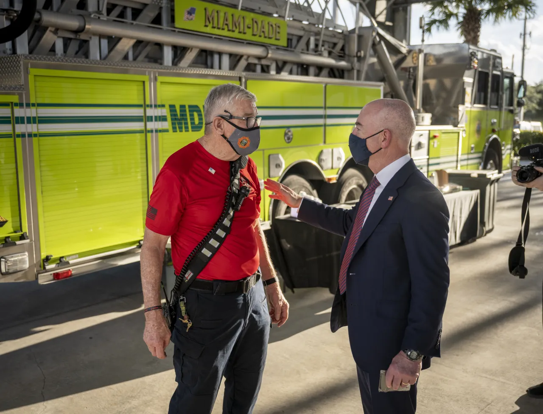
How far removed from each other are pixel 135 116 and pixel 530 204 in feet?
29.2

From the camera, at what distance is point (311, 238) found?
5.57 metres

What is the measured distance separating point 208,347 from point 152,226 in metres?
0.58

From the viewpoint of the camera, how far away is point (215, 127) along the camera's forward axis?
2.50 meters

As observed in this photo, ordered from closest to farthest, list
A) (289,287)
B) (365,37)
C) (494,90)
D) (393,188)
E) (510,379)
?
(393,188)
(510,379)
(289,287)
(365,37)
(494,90)

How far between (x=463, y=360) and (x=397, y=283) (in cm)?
246

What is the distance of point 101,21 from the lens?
191 inches

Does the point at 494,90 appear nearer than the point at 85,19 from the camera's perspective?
No

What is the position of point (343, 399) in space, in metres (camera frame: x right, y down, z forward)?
(0.49, 1.29, 3.73)

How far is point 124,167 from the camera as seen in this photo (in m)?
4.92

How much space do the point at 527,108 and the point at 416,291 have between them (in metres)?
58.5

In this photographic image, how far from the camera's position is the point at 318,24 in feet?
25.0

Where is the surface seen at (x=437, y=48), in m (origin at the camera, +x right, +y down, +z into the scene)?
(3.03, -2.89, 10.14)

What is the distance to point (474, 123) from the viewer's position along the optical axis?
426 inches

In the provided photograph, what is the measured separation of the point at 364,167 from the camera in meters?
8.28

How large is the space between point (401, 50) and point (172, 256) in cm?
762

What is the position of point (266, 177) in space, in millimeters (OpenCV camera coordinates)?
(-61, -338, 6379)

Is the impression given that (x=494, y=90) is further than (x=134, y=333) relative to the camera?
Yes

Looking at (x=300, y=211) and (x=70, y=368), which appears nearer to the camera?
(x=300, y=211)

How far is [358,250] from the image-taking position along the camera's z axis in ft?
7.39

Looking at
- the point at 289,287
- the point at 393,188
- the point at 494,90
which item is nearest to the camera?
the point at 393,188

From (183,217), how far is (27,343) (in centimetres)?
299

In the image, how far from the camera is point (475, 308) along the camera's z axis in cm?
544
